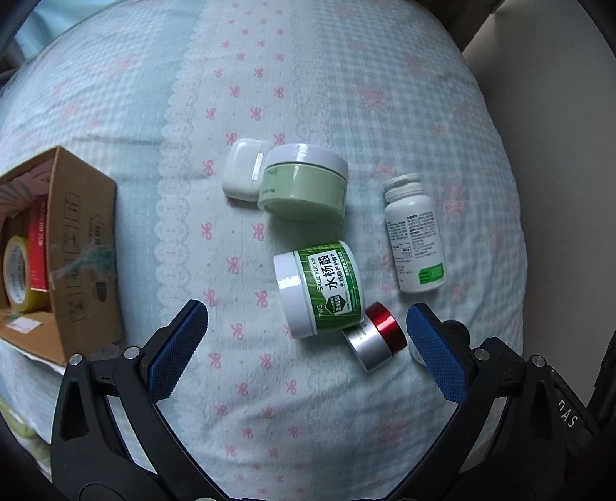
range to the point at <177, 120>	8 inches.
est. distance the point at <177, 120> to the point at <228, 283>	7 inches.
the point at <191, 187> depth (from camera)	8 inches.
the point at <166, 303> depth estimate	8 inches.
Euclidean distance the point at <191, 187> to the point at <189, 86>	5 inches.
